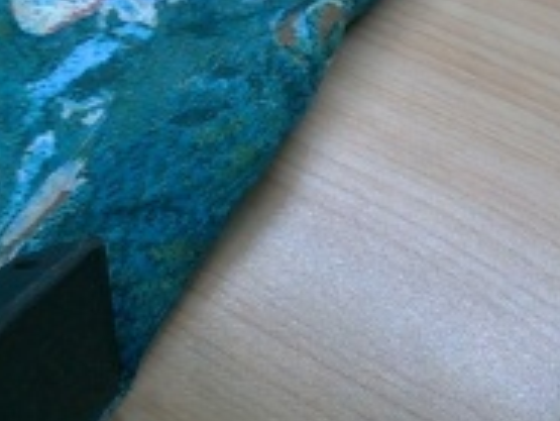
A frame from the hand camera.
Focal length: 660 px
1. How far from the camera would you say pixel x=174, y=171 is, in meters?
0.103
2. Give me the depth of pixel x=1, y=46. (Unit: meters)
0.133
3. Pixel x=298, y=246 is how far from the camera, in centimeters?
11.4
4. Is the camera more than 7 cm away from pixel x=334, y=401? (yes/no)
Yes.
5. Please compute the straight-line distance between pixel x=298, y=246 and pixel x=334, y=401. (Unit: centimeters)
2.7
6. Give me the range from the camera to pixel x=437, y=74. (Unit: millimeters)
134
